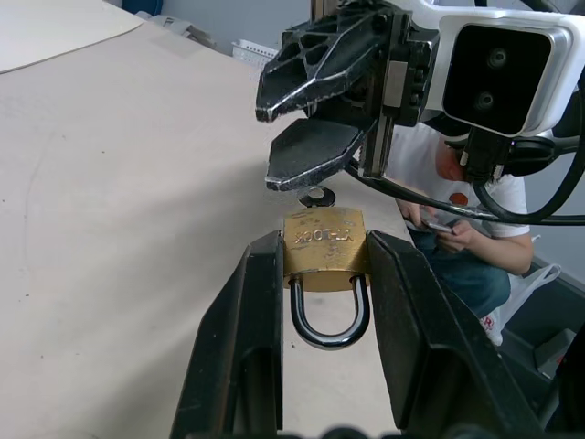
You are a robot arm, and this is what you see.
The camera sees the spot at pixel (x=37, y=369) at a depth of 14cm.
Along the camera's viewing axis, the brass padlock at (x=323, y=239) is 10cm out.
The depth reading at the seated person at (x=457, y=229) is 92cm.
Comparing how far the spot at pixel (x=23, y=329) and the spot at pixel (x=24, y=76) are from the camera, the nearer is the spot at pixel (x=23, y=329).
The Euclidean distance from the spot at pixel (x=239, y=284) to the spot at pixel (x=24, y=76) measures 35cm.
